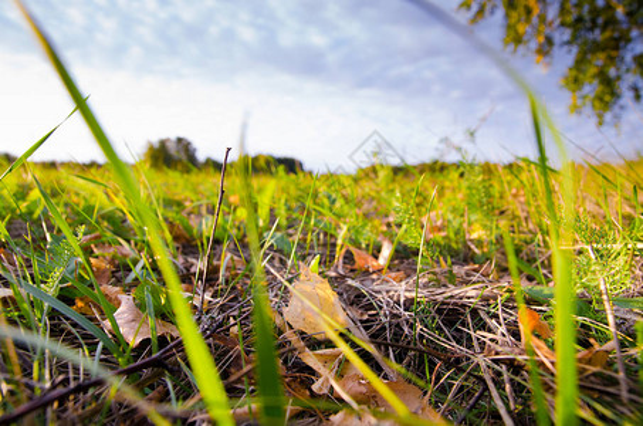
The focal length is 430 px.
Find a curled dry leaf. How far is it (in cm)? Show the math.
Pixel: (378, 401)
Edge pixels: (341, 379), (439, 415)
Size in pixels = √((439 - 341)² + (415 - 379)²) = 104 px
Actual size ≈ 6.2 cm
Depth = focal length × actual size / size in pixels = 430 × 6.2 / 104 = 25.6 cm
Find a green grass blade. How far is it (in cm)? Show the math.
Pixel: (84, 260)
Edge pixels: (34, 175), (121, 359)
Size in pixels = √((121 - 34)² + (359 - 175)²) = 204 px
Actual size ≈ 13.8 cm
Depth = focal length × actual size / size in pixels = 430 × 13.8 / 204 = 29.1 cm
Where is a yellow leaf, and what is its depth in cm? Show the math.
Pixel: (138, 323)
Edge pixels: (114, 313), (178, 335)
Size in pixels = √((178 - 114)² + (335 - 313)²) = 68 px
Actual size ≈ 4.8 cm
Depth = focal length × actual size / size in pixels = 430 × 4.8 / 68 = 30.4 cm
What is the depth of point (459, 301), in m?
0.352
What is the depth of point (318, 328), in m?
0.303
